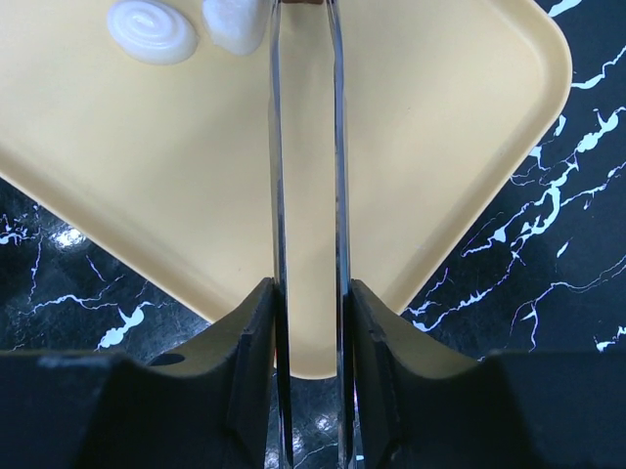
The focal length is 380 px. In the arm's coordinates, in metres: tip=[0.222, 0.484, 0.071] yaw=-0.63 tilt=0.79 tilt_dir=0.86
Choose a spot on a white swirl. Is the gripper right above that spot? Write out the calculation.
White swirl: pixel (153, 31)
Going straight down, the gripper lands at: (305, 267)
Gap right in the image ≈ -0.069 m
Gap up in the image ≈ 0.111 m
Image right, in the arm's axes = (cos(yaw), sin(yaw)) = (cos(-0.63), sin(-0.63)) = (0.808, -0.589)
Image up, in the arm's axes = (-sin(yaw), cos(yaw)) = (0.589, 0.808)
Move = gap right × image right + gap up × image up = -0.069 × (0.808, -0.589) + 0.111 × (0.589, 0.808) = (0.010, 0.130) m
New position = tip + move = (0.222, 0.484) + (0.010, 0.130) = (0.232, 0.614) m
Length of the move = √(0.010² + 0.130²) = 0.130 m
Lined up (within 0.02 m)? 0.130 ≥ 0.02, so no
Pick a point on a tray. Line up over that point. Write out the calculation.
Tray: pixel (147, 155)
Going straight down, the gripper lands at: (305, 267)
Gap right in the image ≈ -0.078 m
Gap up in the image ≈ 0.057 m
Image right, in the arm's axes = (cos(yaw), sin(yaw)) = (cos(-0.63), sin(-0.63)) = (0.808, -0.589)
Image up, in the arm's axes = (-sin(yaw), cos(yaw)) = (0.589, 0.808)
Move = gap right × image right + gap up × image up = -0.078 × (0.808, -0.589) + 0.057 × (0.589, 0.808) = (-0.029, 0.092) m
New position = tip + move = (0.222, 0.484) + (-0.029, 0.092) = (0.193, 0.576) m
Length of the move = √((-0.029)² + 0.092²) = 0.096 m
Lined up already (within 0.02 m)? 0.096 ≥ 0.02, so no
